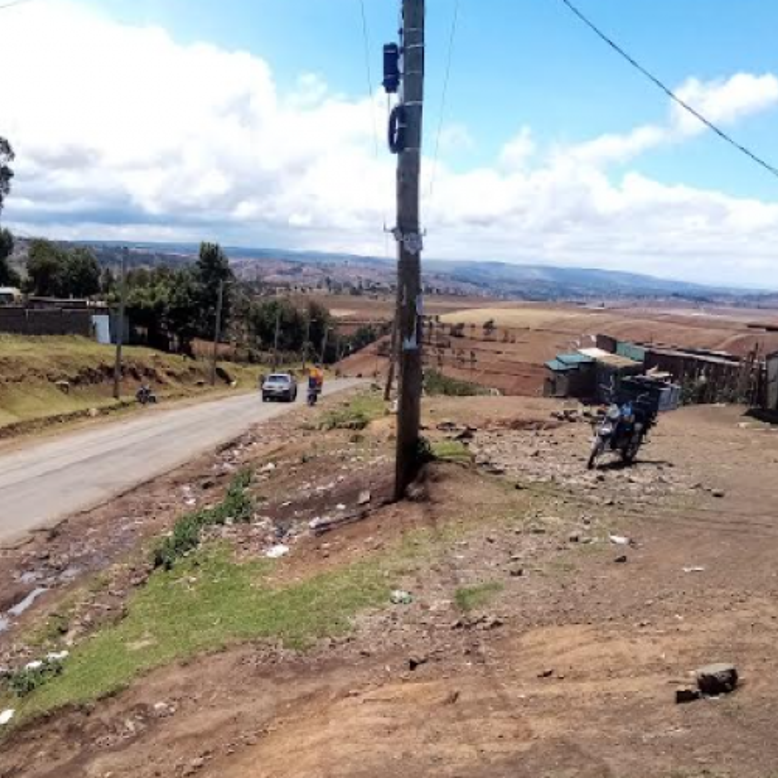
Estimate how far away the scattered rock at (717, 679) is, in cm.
658.0
